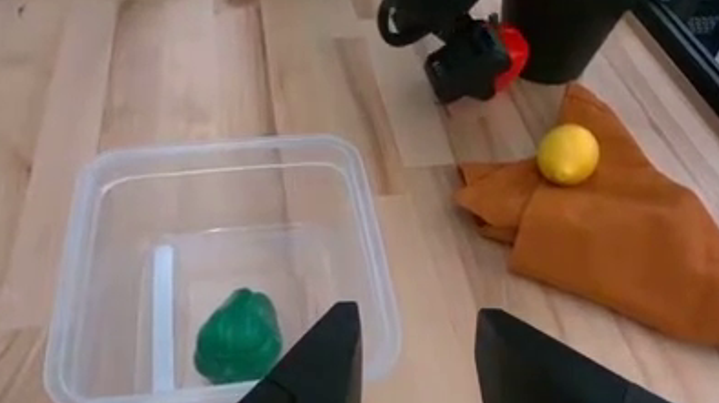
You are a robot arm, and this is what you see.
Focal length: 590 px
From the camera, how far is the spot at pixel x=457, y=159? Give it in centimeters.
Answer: Approximately 47.5 cm.
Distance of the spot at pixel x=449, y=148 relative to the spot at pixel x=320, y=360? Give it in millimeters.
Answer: That's roughly 415 mm.
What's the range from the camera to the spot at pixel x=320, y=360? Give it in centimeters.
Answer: Depth: 8.1 cm.
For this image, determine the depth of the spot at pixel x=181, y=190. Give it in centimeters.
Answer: I'd say 38.4 cm.
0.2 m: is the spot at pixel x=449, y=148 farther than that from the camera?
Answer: Yes
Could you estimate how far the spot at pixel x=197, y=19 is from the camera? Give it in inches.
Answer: About 22.9 in from the camera.
